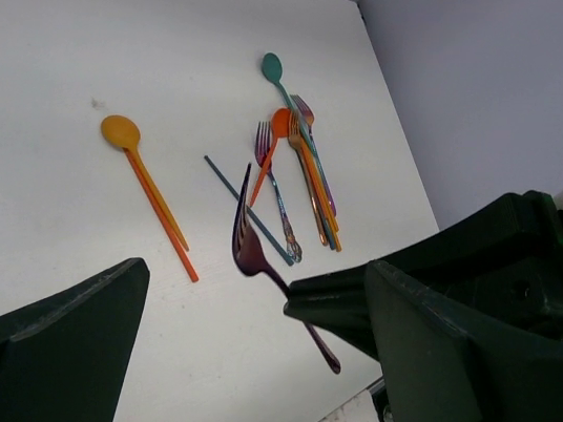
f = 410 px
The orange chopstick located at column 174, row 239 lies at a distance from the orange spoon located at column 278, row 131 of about 10 inches.
